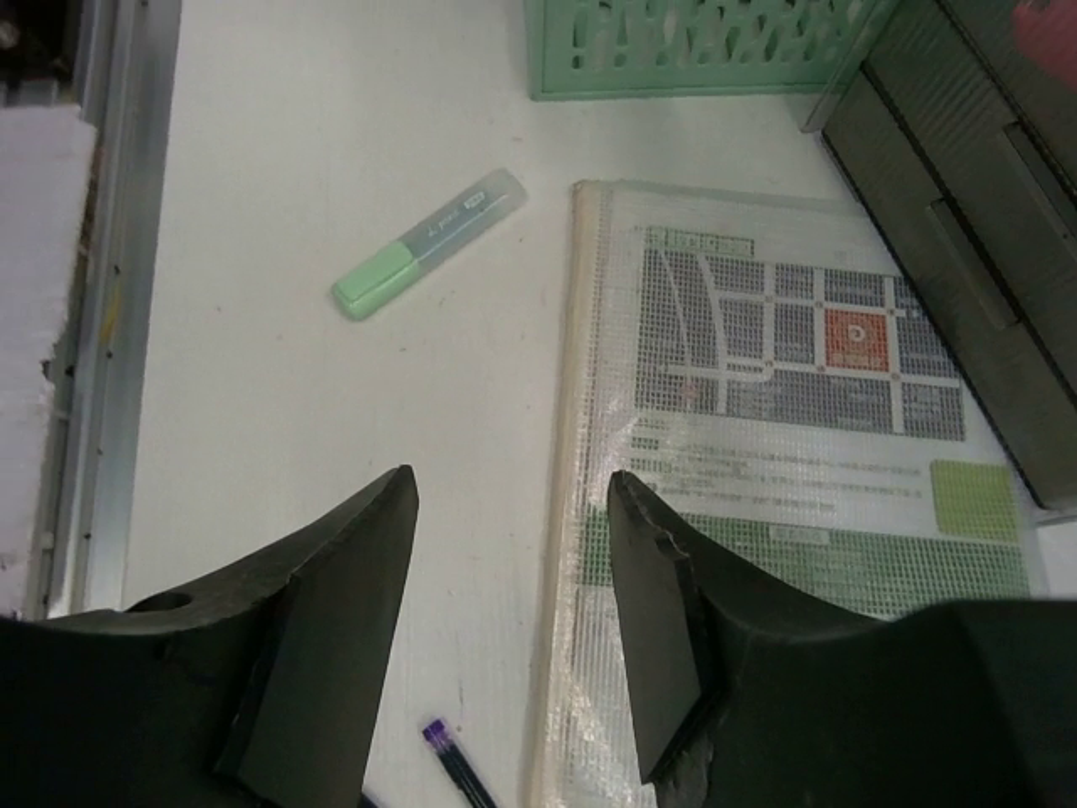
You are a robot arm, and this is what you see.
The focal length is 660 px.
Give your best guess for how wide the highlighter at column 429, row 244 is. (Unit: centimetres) Probably around 2.5 cm.
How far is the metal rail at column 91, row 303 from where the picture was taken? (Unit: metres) 0.351 m, roughly.
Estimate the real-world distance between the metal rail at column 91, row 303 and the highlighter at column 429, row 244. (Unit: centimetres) It's about 18.5 cm.
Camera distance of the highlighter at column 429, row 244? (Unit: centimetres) Maybe 35.2 cm.
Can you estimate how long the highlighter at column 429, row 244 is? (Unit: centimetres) It measures roughly 12.1 cm.
